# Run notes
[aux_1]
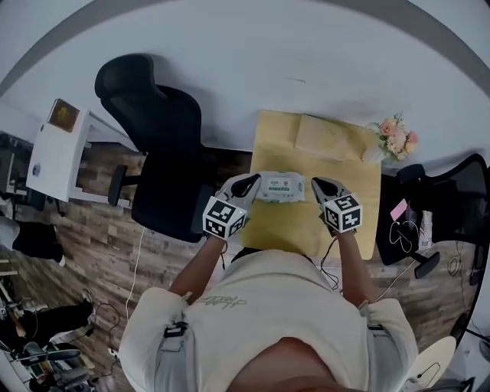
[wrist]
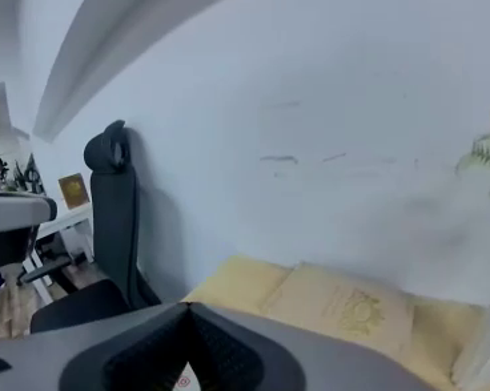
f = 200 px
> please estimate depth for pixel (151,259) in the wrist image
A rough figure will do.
~89 centimetres
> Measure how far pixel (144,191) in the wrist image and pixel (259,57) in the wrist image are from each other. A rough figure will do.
~60 centimetres
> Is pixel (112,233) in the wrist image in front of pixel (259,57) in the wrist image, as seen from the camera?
no
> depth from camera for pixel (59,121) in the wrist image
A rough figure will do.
~110 centimetres
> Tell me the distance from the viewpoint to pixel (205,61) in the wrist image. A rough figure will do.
~41 centimetres
